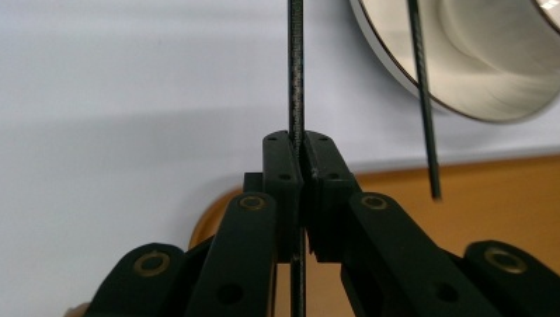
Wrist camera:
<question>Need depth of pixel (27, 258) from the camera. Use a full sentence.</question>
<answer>Seen from the camera, pixel (27, 258) lies at a depth of 12.3 centimeters.</answer>
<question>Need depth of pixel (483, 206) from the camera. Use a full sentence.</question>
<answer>Seen from the camera, pixel (483, 206) lies at a depth of 19.9 centimeters.</answer>
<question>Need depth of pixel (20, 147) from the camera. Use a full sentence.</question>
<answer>Seen from the camera, pixel (20, 147) lies at a depth of 12.6 centimeters.</answer>
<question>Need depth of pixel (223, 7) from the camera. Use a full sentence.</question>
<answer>Seen from the camera, pixel (223, 7) lies at a depth of 16.2 centimeters.</answer>
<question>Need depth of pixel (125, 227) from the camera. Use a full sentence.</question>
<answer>Seen from the camera, pixel (125, 227) lies at a depth of 13.6 centimeters.</answer>
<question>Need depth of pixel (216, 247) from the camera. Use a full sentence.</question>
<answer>Seen from the camera, pixel (216, 247) lies at a depth of 6.0 centimeters.</answer>
